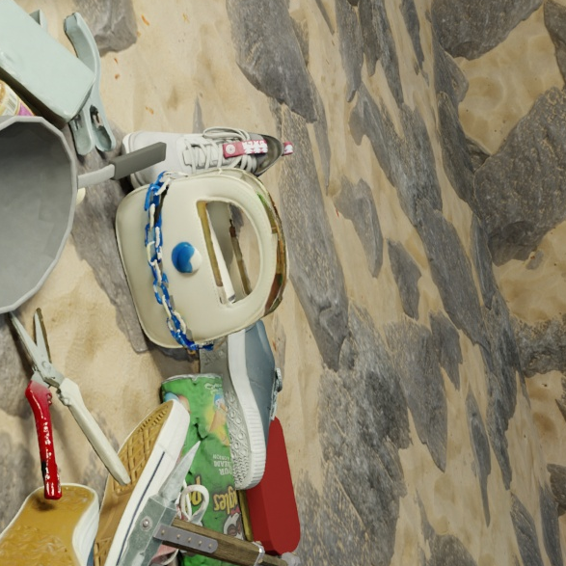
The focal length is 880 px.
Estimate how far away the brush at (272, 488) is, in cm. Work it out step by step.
Opposite edges: (271, 420), (294, 549)
True span across the view ≈ 16.4 cm
Span in pixels = √((294 − 271)² + (549 − 420)²) = 131 px
Distance from the camera = focal length × true span ÷ span in pixels = 880 × 16.4 ÷ 131 = 110.2 cm
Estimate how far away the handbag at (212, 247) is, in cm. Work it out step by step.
Opposite edges: (201, 171), (201, 346)
True span across the view ≈ 18.9 cm
Span in pixels = 346 − 171 = 175 px
Distance from the camera = focal length × true span ÷ span in pixels = 880 × 18.9 ÷ 175 = 95.0 cm
